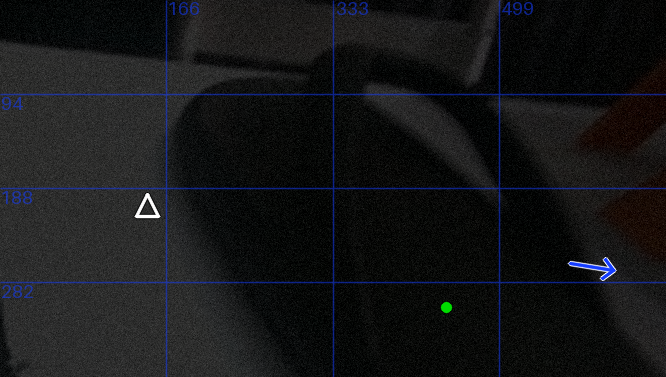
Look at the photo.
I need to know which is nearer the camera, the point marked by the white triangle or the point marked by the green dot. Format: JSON {"value": "point marked by the green dot"}
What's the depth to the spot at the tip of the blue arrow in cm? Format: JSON {"value_cm": 31.4}
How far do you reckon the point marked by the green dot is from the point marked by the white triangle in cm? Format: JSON {"value_cm": 12.2}
